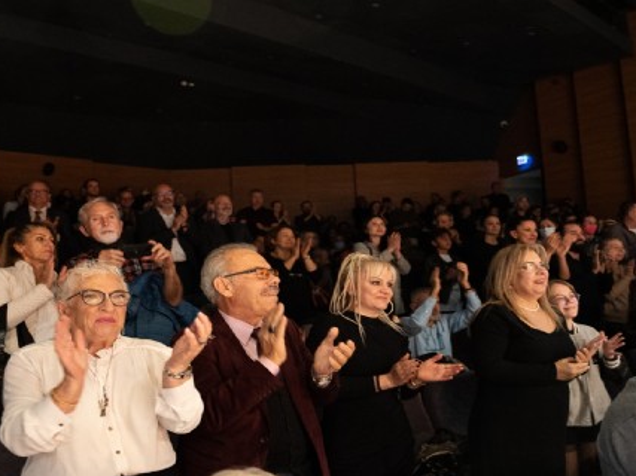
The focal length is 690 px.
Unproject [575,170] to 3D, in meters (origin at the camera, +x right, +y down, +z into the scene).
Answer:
(3.74, -0.98, 10.14)

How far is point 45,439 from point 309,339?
110 cm

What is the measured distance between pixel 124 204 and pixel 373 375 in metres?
5.23

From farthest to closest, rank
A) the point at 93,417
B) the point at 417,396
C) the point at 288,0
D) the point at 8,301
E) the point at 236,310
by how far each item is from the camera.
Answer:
1. the point at 288,0
2. the point at 417,396
3. the point at 8,301
4. the point at 236,310
5. the point at 93,417

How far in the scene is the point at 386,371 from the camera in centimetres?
241

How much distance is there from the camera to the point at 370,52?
9606 mm

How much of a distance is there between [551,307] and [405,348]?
2.27 feet

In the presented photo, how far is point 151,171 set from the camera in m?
10.7

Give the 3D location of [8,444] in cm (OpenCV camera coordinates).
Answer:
(-69, 46, 151)

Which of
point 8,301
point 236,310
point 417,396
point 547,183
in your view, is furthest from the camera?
point 547,183

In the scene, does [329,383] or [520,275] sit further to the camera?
[520,275]

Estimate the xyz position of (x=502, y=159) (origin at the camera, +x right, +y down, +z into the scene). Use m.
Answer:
(3.04, -1.29, 11.48)

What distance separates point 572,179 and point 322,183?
372cm

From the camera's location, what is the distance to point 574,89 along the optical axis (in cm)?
1018

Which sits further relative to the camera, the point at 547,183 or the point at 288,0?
the point at 547,183

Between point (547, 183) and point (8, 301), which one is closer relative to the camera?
point (8, 301)

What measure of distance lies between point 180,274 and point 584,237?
351cm

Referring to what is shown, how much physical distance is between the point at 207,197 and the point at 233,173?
608mm

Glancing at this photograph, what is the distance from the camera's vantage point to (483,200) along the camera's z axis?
376 inches

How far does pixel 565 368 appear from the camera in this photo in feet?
7.65

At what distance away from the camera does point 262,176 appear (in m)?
10.8

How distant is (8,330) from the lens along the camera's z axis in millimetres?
2360

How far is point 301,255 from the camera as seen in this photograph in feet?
15.9
